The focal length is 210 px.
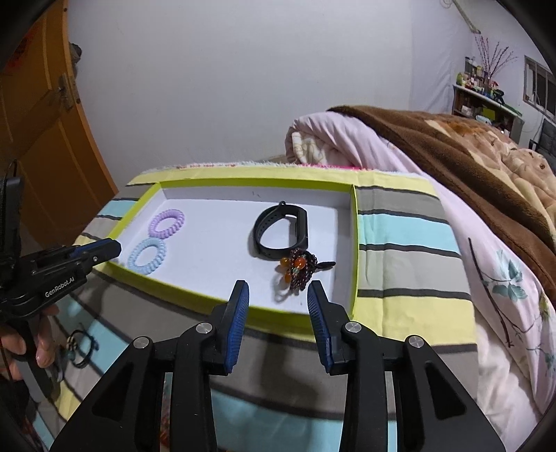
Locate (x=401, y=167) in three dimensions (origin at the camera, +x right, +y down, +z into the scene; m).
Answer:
(0.244, -0.128, 0.351)

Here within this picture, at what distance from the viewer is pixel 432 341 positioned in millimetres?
119

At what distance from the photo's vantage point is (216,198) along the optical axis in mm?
283

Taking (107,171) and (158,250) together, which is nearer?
(158,250)

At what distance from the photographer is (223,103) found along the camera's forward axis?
995 mm

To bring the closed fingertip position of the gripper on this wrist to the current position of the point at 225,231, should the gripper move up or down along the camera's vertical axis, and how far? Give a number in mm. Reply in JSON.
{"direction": "up", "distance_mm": 39}

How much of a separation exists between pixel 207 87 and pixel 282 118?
476 millimetres

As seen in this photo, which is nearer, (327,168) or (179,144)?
(327,168)

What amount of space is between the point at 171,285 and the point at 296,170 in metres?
0.24

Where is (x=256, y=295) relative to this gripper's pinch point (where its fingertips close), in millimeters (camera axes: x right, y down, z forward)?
(-18, 17, 48)

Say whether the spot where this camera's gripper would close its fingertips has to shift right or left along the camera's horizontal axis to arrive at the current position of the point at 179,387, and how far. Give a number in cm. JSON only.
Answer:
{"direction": "left", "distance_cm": 3.1}

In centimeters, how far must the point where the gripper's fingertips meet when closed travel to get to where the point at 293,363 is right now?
5.9

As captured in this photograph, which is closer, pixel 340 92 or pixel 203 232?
pixel 203 232

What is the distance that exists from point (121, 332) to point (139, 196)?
0.880 ft

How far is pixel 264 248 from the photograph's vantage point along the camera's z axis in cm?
19.5

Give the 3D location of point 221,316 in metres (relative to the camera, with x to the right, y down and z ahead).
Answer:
(-0.024, 0.037, 0.088)

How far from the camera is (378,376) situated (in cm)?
5.1

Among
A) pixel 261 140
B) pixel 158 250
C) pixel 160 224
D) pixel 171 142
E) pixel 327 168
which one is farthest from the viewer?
pixel 261 140

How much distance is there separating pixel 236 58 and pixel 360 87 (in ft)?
2.65

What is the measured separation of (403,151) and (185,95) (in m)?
1.08

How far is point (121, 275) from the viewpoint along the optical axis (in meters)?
0.19

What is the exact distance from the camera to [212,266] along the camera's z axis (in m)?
0.20

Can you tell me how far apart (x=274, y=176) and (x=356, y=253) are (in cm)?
18.8

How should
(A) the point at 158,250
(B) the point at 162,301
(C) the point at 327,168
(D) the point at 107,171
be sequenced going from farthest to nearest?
(D) the point at 107,171
(C) the point at 327,168
(A) the point at 158,250
(B) the point at 162,301

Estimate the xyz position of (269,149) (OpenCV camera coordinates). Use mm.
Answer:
(-43, -525, 1265)

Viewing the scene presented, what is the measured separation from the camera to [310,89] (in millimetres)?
1049

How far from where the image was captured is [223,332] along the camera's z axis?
0.252 ft
